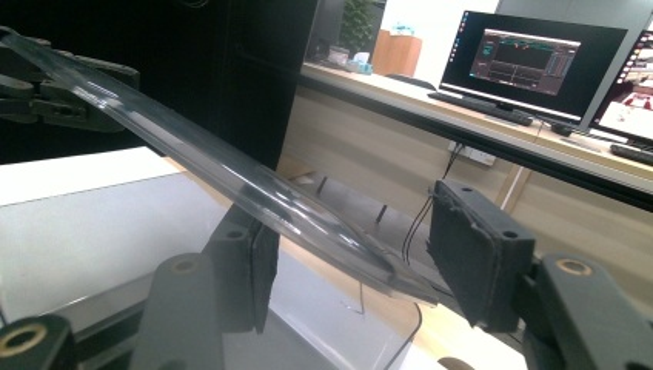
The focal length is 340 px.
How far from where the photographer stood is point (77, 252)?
249 mm

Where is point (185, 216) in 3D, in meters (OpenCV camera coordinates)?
(-0.132, 0.029, 0.314)

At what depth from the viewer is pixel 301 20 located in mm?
1190

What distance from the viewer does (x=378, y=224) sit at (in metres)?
1.855

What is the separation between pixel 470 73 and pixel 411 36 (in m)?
2.517

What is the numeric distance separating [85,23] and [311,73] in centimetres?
80.7

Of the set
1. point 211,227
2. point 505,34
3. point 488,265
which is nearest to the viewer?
point 488,265

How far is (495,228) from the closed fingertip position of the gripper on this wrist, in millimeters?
49

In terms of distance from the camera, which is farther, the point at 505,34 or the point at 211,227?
the point at 505,34

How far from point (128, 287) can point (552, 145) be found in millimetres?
1266

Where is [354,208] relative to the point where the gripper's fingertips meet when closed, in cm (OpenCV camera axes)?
(16.6, 13.0, 185.8)

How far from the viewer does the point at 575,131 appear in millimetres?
1314

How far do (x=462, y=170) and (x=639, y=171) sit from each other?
50.7 centimetres

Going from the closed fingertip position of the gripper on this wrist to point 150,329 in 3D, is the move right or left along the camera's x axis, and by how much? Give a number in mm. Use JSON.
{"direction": "left", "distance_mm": 35}

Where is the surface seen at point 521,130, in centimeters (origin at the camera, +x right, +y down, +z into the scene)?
(70.2, -19.7, 118.8)

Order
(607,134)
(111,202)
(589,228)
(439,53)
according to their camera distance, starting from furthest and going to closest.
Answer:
(439,53)
(607,134)
(589,228)
(111,202)

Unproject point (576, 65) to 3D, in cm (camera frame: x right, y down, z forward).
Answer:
(97.5, -46.4, 128.4)

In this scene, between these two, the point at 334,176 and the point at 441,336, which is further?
the point at 334,176

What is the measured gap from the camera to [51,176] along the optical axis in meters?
0.421

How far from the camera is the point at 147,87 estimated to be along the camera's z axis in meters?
1.259

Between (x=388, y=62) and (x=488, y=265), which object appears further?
(x=388, y=62)

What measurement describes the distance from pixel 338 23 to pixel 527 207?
1527 mm

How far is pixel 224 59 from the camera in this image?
1408 mm

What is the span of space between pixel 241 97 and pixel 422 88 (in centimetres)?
98.9

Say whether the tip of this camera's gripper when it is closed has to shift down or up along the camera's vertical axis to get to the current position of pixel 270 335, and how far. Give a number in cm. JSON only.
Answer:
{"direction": "down", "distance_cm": 11.8}

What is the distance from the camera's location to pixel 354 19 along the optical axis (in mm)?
3696

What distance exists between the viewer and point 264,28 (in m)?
1.291
